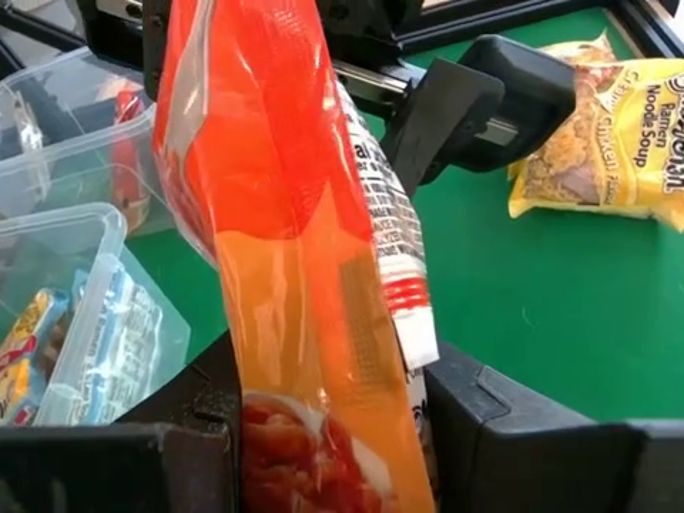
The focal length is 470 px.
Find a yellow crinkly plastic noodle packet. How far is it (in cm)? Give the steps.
Position in the image: (612, 166)
Opposite edges: (607, 213), (619, 64)
Span in the image = √((619 − 607)² + (213 − 64)²) = 149 px
Real span ≈ 11.4 cm
Depth = focal length × real span / span in the image = 470 × 11.4 / 149 = 36.0 cm
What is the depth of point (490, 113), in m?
0.164
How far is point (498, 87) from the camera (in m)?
0.157
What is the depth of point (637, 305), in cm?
31.5
